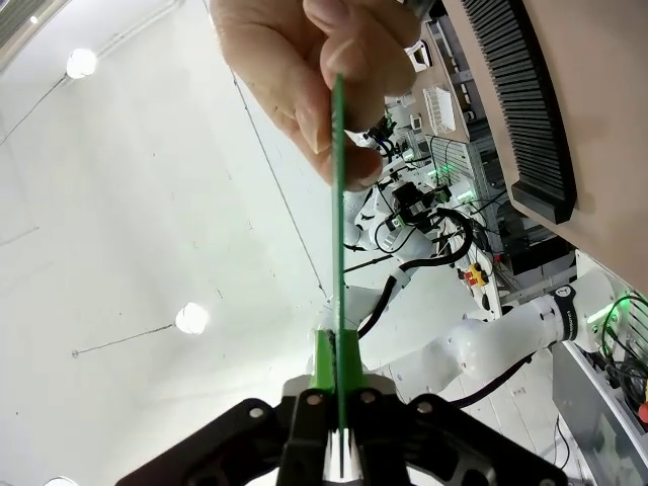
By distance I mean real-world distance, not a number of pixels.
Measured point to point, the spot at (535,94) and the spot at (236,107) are 4.55 m apart.
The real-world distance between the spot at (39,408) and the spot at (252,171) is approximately 4.13 m.
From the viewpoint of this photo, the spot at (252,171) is 4.81 m away.
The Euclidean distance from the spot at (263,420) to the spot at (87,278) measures 5.39 m.
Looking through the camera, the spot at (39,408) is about 2.96 m away.
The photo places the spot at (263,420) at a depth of 0.10 m.
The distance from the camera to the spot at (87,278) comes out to 4.33 m.
